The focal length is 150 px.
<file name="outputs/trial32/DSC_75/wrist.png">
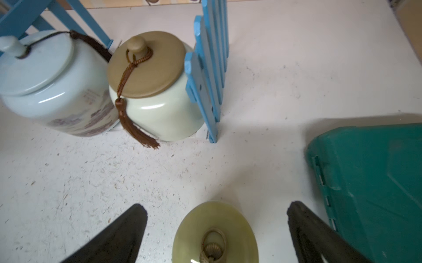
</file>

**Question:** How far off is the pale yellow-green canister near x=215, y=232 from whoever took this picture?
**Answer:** Approx. 5.3 inches.

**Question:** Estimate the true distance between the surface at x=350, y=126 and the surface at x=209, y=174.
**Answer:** Approx. 8.2 inches.

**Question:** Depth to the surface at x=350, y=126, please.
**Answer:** Approx. 7.8 inches.

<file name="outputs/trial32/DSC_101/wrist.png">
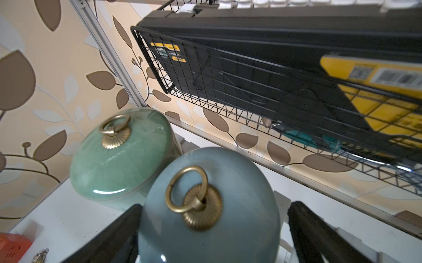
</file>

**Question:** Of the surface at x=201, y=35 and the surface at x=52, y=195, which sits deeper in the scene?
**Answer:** The surface at x=52, y=195.

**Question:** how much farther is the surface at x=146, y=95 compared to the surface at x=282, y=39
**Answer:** Approx. 21.0 inches.

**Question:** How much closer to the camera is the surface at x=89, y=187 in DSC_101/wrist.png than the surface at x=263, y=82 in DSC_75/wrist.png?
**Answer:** 7.7 inches.

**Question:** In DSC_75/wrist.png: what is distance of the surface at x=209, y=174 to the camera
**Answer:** Approx. 9.5 inches.

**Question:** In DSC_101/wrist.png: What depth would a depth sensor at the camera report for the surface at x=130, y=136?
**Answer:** Approx. 4.4 inches.

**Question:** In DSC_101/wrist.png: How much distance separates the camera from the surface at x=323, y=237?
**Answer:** Approx. 2.6 inches.

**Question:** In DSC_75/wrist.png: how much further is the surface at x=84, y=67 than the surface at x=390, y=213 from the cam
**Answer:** Approx. 1.4 inches.

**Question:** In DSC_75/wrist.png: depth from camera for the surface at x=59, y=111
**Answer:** Approx. 7.3 inches.

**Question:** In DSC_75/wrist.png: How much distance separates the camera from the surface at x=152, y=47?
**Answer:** Approx. 6.8 inches.

